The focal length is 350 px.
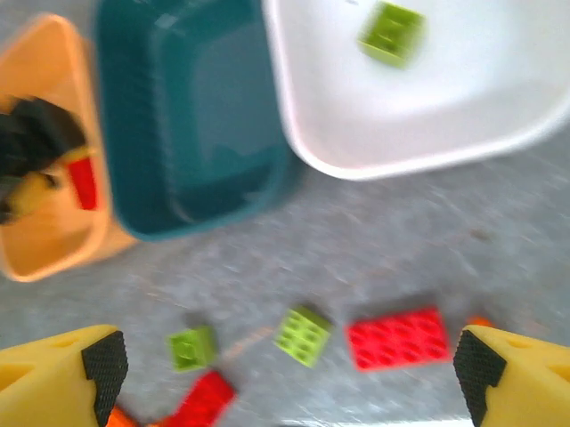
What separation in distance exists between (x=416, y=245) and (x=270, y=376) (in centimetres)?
16.0

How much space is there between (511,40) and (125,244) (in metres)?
0.355

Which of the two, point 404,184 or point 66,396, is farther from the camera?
point 404,184

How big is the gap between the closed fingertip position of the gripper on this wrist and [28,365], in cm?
5.8

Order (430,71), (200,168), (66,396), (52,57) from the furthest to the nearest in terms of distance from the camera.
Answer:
(52,57) > (200,168) > (430,71) > (66,396)

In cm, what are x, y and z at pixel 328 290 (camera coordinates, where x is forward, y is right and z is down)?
(27.2, 3.1, 6.3)

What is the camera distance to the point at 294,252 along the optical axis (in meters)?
0.286

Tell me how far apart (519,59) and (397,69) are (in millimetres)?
77

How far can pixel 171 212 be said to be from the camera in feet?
1.076

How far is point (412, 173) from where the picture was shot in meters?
0.252

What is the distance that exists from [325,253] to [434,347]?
99 mm

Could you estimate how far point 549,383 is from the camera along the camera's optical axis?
0.062 metres

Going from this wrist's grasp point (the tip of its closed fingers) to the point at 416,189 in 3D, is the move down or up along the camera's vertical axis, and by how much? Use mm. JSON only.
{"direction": "up", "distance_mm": 51}

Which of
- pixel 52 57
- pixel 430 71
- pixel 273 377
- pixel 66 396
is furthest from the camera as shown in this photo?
pixel 52 57

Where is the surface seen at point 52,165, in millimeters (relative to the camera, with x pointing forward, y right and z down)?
(283, -194, -37)

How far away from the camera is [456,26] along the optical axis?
243 mm

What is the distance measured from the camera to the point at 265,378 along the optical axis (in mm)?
289

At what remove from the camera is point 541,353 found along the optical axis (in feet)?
0.238

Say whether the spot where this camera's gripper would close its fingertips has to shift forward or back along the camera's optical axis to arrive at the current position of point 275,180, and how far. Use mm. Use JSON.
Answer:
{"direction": "forward", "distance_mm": 131}

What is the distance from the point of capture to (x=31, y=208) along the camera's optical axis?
1.100 ft

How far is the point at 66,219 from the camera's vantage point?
39.8cm

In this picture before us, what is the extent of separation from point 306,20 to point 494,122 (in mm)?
164

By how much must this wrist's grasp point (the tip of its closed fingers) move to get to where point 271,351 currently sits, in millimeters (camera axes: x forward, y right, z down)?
(195, -15, 82)

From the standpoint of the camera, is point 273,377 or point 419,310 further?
point 273,377

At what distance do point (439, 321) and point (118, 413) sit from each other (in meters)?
0.320

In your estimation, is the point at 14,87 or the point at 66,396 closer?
the point at 66,396

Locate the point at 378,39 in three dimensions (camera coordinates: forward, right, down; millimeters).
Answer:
(244, 64, -121)
